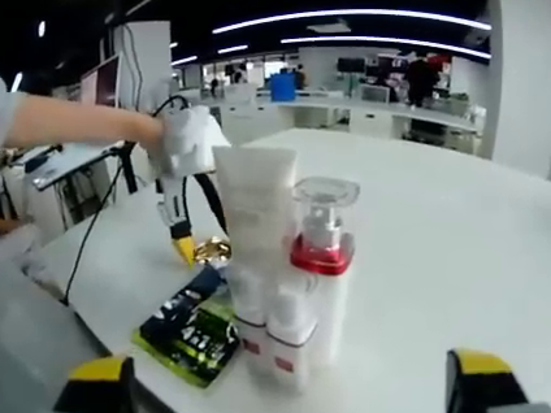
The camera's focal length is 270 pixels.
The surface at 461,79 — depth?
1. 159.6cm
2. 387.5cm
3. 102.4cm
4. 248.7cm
2.
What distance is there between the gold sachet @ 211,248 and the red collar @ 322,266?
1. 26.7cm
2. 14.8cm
1.
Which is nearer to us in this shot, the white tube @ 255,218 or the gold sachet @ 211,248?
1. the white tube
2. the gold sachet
1.
